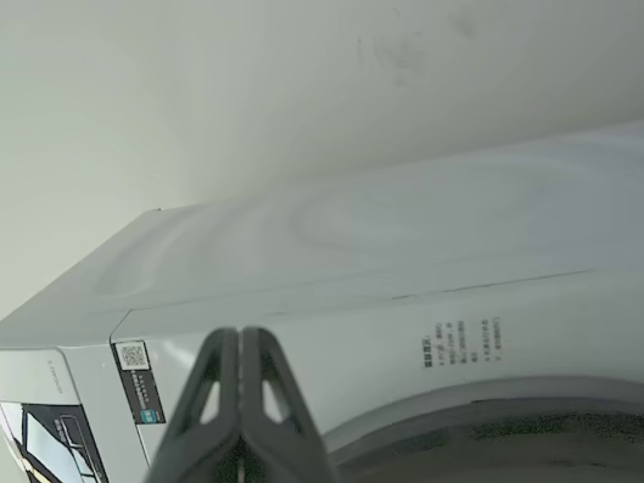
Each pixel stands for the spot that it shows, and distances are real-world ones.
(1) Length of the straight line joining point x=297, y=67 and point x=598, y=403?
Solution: 71.0 centimeters
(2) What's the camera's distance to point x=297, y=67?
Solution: Point x=297, y=67 sits about 94.3 centimeters away.
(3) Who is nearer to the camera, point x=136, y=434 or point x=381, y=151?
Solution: That's point x=136, y=434.
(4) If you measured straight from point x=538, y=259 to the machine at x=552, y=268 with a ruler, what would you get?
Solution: approx 2.3 centimeters
